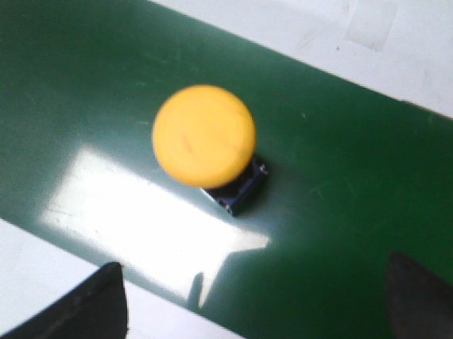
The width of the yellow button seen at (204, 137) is 3.6 centimeters.
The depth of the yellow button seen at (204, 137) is 12.8 centimeters.
